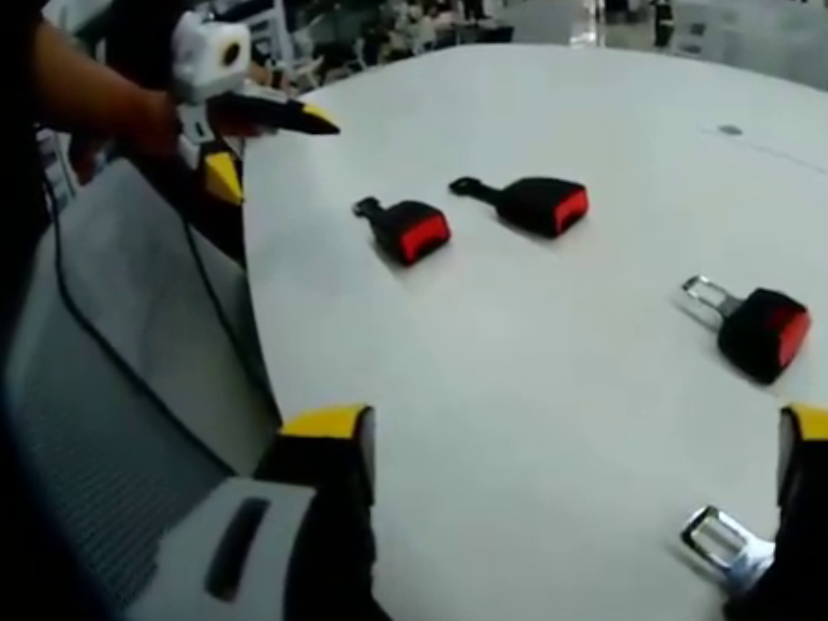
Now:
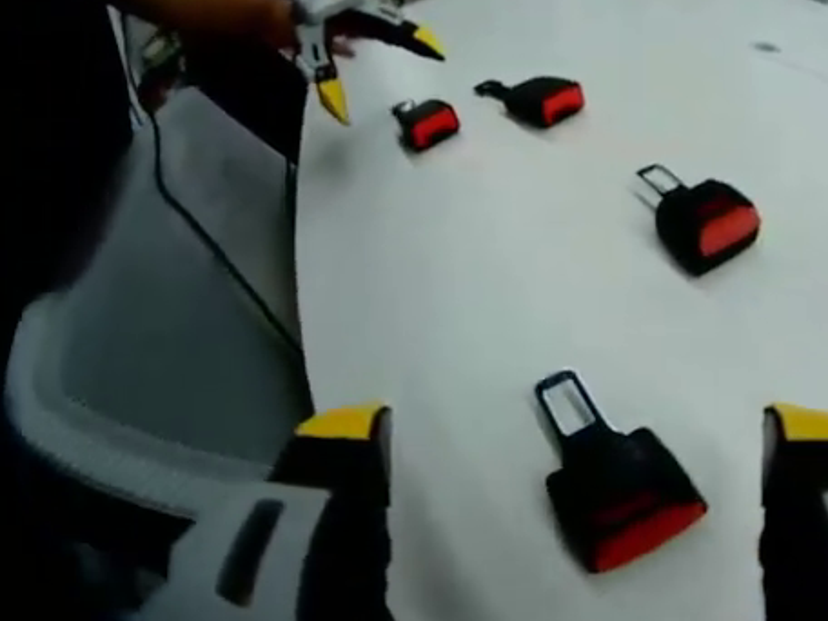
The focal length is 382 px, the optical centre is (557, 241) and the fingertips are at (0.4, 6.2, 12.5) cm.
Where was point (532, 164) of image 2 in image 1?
[549, 277]
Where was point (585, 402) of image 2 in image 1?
[733, 534]
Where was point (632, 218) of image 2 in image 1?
[685, 333]
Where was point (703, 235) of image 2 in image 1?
[781, 347]
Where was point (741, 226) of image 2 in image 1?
[803, 330]
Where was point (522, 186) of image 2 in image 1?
[550, 307]
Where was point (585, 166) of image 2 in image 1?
[610, 277]
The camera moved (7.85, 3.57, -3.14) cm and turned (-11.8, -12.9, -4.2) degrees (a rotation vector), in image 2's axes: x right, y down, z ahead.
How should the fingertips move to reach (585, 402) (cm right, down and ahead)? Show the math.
Match in image 1: (733, 534)
Lens distortion: too large to triangulate
Depth by eye ~ 15.8 cm
Right of the camera ~ 1.3 cm
Down from the camera ~ 7.1 cm
Offset = (right, down, depth) - fingertips = (1.3, 7.1, 15.8) - (0.4, 6.2, 12.5) = (0.9, 0.9, 3.3) cm
Between the fingers? no
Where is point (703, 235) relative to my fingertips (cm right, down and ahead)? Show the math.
Match in image 1: (781, 347)
Lens distortion: too large to triangulate
Depth by eye ~ 18.5 cm
Right of the camera ~ 7.5 cm
Down from the camera ~ -0.3 cm
Offset = (right, down, depth) - fingertips = (7.5, -0.3, 18.5) - (0.4, 6.2, 12.5) = (7.1, -6.5, 6.0) cm
Between the fingers? no
